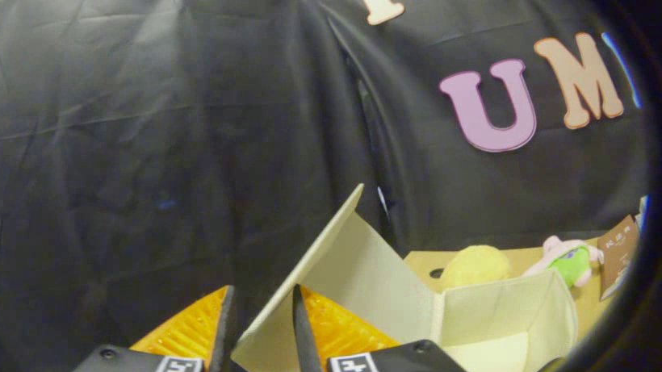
Range to the spot at (481,173) in cm? -> 84.2 cm
How far into the scene is the spot at (135,281), counting from the camera in cm? -> 45.7 cm
Find out if the spot at (313,92) is farther than 40 cm from the camera -> yes
I need to know which is nearer the camera, the spot at (85,18) or the spot at (413,47). -> the spot at (85,18)
50 cm — is the spot at (260,208) closer than that to the camera? -> no
what is distance of the spot at (269,52) to the camera
I need it in cm. -> 80.2 cm
